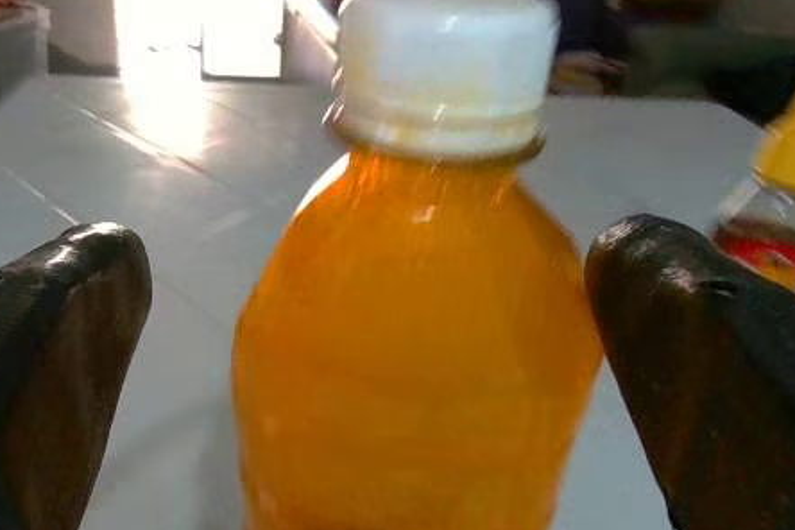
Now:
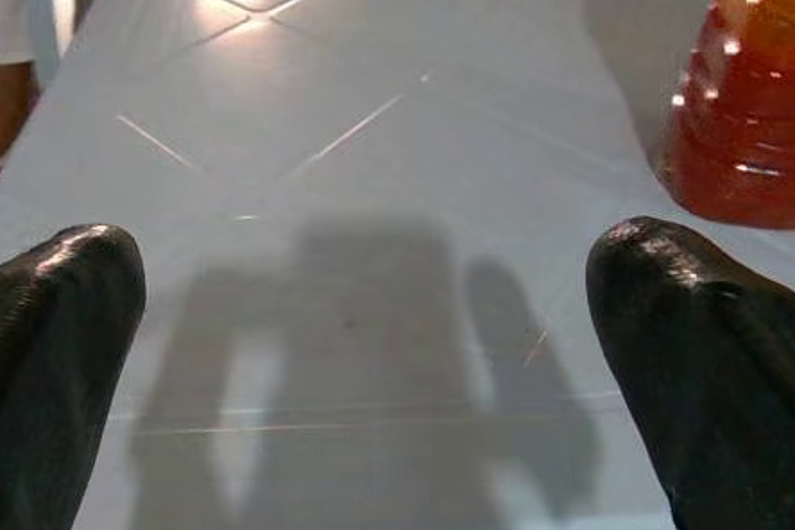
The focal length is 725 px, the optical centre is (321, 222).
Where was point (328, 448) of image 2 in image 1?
out of view
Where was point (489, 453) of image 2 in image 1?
out of view
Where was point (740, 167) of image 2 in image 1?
out of view
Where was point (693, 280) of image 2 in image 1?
on the gripper
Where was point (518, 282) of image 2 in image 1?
out of view
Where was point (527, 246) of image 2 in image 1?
out of view
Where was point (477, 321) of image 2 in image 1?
out of view
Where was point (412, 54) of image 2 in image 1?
hidden
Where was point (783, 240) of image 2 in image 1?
out of view
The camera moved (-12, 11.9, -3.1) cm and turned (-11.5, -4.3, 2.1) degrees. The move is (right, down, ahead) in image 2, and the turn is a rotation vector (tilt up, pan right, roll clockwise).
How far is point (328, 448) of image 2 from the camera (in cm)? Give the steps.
Match in image 1: out of view, so can't triangulate
Depth by eye ≈ 17.5 cm
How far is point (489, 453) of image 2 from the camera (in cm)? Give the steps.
Match in image 1: out of view, so can't triangulate
Depth by eye ≈ 17.4 cm
